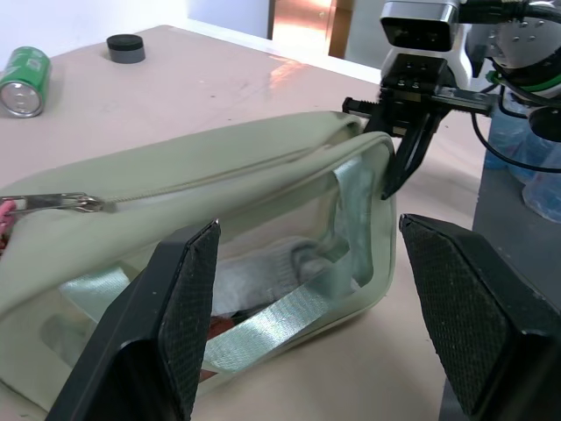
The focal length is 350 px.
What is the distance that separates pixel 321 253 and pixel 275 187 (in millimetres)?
90

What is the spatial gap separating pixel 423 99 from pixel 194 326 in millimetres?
226

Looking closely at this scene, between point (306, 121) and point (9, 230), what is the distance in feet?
0.547

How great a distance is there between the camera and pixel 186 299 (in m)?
0.071

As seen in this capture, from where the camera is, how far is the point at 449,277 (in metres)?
0.075

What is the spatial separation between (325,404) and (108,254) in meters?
0.176

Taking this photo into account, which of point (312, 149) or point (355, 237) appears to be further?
point (355, 237)

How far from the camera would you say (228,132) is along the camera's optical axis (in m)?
0.207

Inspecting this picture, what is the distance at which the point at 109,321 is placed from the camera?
62 millimetres

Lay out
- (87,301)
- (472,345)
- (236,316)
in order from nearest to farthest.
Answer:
(472,345)
(87,301)
(236,316)

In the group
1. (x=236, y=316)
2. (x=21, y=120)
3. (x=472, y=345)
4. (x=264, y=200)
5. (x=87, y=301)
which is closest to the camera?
(x=472, y=345)

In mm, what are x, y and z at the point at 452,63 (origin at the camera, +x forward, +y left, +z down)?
(246, -121, -104)

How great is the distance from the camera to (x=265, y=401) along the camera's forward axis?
0.768 ft

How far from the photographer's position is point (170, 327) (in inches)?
2.43

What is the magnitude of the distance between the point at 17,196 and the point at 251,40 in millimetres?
751

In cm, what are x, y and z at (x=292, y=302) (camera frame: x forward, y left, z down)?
(23.4, -0.7, 6.2)

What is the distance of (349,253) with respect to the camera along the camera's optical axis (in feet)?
0.831

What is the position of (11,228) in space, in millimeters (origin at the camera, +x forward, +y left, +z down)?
(154, 121, 8)

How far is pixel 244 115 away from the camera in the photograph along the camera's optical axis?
20.98 inches

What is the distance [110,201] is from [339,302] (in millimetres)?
173

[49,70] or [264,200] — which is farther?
[49,70]

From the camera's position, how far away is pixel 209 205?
0.166m

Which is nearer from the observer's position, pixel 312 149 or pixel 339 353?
pixel 312 149
